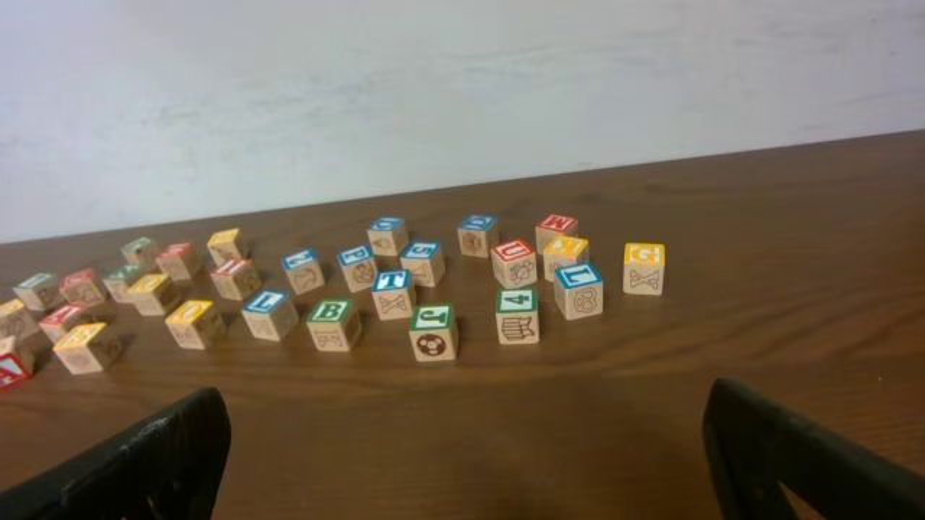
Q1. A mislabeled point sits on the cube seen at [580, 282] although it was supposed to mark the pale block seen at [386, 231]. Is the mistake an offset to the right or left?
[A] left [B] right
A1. B

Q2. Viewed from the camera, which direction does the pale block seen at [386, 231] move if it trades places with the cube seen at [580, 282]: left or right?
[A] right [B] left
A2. A

